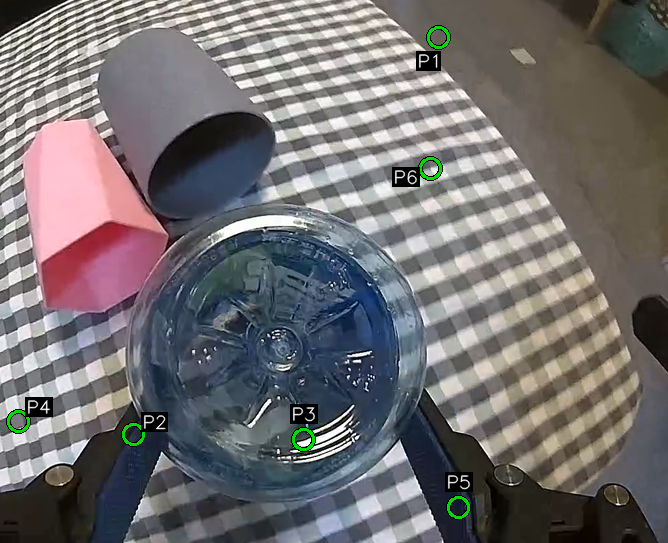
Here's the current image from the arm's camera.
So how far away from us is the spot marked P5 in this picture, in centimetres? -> 7.1 cm
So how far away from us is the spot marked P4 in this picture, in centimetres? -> 16.0 cm
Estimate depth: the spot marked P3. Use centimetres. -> 8.9 cm
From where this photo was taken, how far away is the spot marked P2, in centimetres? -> 8.0 cm
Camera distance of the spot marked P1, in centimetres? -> 105.4 cm
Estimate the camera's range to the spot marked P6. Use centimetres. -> 23.6 cm
